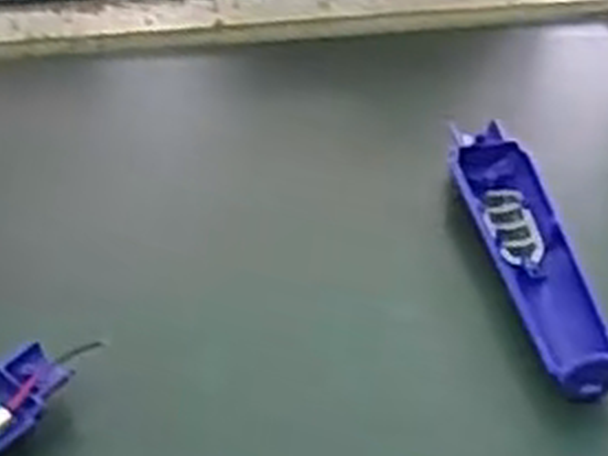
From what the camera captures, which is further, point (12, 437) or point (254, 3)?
point (254, 3)

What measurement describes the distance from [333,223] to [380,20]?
0.131 meters

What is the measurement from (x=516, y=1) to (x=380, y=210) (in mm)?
151

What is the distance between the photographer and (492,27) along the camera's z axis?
30.56 inches

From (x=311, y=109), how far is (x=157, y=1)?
0.380 feet

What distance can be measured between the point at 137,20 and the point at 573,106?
26.3 centimetres

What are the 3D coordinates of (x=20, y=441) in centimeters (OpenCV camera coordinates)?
(-11.8, 8.9, 53.4)

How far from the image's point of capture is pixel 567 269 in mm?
600

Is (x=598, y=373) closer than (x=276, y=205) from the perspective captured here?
Yes

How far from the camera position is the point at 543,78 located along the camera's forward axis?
0.781 metres

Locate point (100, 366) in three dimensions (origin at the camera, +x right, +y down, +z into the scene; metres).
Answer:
(-0.089, 0.061, 0.559)

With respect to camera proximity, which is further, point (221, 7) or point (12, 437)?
point (221, 7)

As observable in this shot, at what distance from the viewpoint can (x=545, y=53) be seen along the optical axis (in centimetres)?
77.9

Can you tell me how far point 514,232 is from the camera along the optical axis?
2.055ft

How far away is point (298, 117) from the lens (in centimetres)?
80.2

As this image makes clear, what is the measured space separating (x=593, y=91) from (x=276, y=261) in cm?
21.5

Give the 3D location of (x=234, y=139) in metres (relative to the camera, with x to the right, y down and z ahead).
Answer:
(-0.043, -0.054, 0.798)

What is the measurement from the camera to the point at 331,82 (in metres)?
0.797

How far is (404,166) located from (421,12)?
0.101m

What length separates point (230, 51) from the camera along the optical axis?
0.779m

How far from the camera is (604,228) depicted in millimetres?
779
